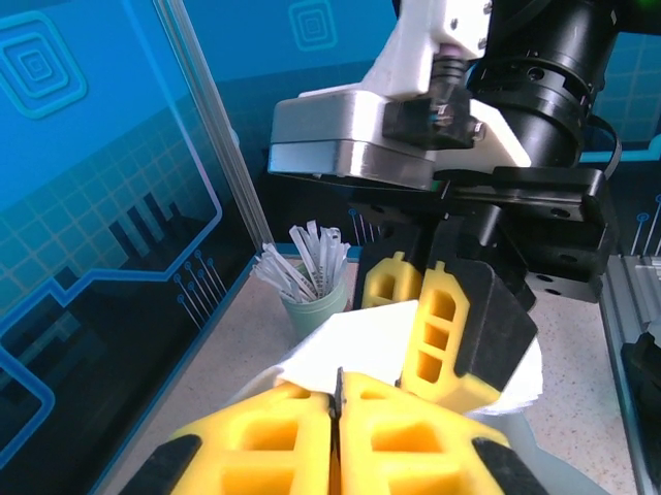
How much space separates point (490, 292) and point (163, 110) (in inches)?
29.73

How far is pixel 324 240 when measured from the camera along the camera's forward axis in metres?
0.648

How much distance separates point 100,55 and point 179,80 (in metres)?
0.164

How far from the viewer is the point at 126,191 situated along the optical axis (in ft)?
2.212

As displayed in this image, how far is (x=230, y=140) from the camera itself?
86.5 centimetres

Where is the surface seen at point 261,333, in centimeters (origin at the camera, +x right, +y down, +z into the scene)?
(-13.6, 17.2, 79.8)

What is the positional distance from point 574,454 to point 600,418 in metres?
0.067

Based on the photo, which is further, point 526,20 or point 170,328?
point 170,328

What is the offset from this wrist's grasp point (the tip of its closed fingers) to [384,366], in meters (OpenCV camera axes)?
(0.015, 0.003, 0.030)

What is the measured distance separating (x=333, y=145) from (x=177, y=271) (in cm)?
75.2

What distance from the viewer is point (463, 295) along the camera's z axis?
13.5 centimetres

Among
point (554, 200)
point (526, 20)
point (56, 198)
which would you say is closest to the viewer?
point (554, 200)

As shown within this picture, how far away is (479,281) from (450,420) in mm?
73

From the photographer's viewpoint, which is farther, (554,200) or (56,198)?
(56,198)

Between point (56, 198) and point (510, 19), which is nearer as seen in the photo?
point (510, 19)

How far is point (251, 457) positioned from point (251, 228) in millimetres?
960

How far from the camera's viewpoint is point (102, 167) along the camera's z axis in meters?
0.633

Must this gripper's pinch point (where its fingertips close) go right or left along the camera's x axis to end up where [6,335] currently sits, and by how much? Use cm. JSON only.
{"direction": "left", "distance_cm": 42.4}

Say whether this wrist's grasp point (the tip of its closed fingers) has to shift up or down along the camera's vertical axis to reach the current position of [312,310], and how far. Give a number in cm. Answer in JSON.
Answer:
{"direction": "down", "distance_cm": 6.4}

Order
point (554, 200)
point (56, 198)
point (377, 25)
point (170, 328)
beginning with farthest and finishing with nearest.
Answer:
point (170, 328)
point (377, 25)
point (56, 198)
point (554, 200)

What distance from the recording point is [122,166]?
66.6 cm

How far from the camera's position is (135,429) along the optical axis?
699mm

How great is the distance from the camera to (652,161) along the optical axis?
625 mm

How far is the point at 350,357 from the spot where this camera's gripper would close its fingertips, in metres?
0.012

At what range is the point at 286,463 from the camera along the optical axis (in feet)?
0.187

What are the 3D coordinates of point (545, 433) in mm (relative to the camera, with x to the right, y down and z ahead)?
(291, 252, 537)

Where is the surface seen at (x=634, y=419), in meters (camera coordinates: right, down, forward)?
(0.400, 0.227, 0.523)
